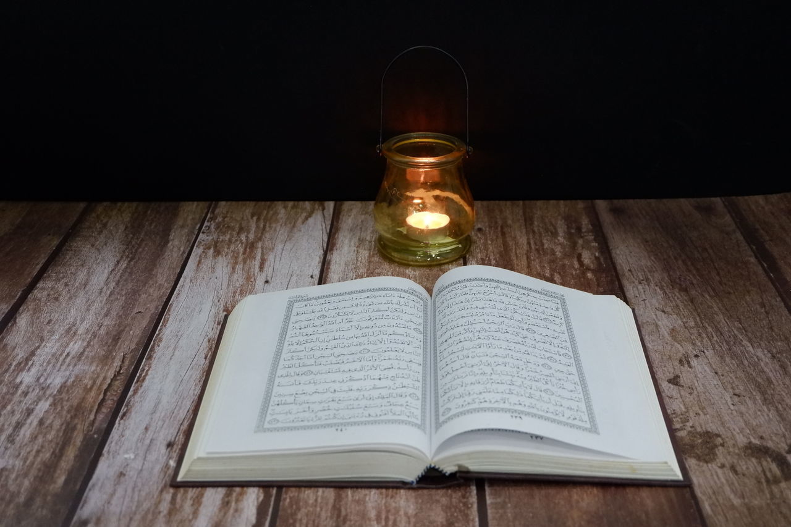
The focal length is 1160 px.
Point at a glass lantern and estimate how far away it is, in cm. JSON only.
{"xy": [424, 193], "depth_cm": 106.4}
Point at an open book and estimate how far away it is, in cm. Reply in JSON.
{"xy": [431, 385], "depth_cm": 84.6}
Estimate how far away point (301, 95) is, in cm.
113.7
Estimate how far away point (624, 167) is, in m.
1.166
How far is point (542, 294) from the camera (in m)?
0.944
